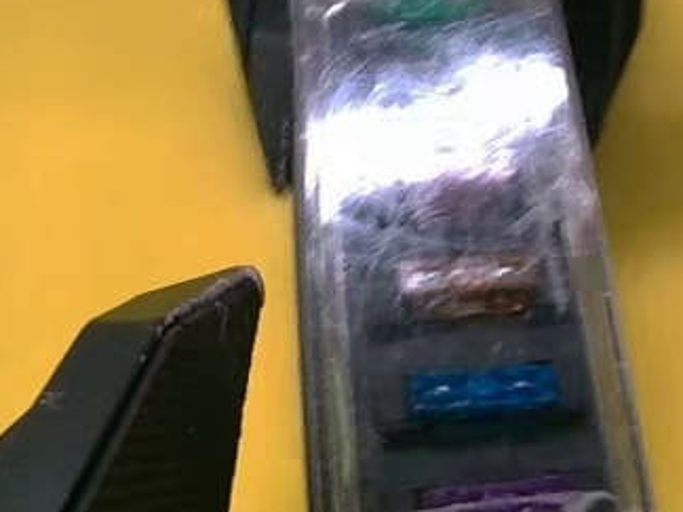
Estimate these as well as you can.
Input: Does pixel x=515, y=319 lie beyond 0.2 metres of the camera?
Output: no
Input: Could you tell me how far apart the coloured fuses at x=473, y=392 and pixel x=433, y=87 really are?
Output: Estimated: 0.047 metres.
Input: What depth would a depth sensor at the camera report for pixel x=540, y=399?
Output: Estimated at 0.111 metres.
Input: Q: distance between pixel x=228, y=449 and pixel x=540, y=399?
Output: Just about 0.043 metres.
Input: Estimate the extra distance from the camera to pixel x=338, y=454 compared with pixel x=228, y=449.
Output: I'd say 0.020 metres.
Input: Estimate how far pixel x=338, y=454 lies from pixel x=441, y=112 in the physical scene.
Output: roughly 0.052 metres
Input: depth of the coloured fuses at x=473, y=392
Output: Its depth is about 0.113 metres.
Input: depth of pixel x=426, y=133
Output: Somewhere near 0.125 metres.
